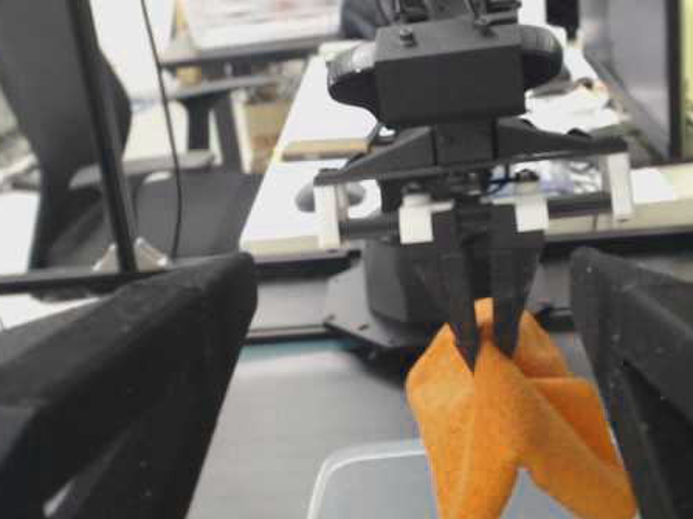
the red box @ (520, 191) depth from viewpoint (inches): can't see any red box
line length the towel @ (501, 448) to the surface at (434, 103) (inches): 5.8
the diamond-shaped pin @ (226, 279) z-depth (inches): not in view
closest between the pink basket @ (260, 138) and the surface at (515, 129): can't see any pink basket
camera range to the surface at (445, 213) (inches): 17.5
